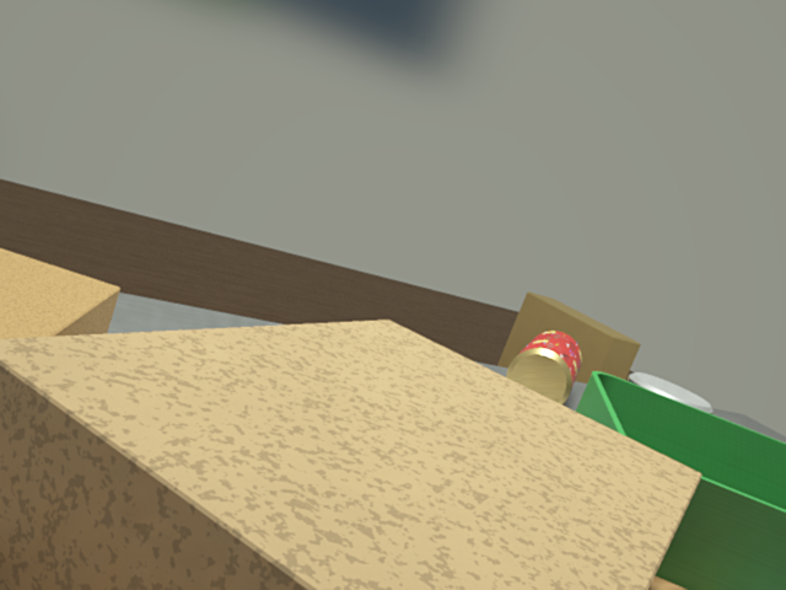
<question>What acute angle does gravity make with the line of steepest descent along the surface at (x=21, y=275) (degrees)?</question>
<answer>90</answer>
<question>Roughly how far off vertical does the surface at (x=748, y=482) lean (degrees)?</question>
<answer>0</answer>
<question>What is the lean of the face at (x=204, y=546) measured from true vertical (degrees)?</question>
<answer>0</answer>
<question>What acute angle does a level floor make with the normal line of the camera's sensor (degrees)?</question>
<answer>10</answer>
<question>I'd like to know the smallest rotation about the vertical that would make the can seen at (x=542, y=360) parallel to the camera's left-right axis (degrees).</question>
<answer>71</answer>
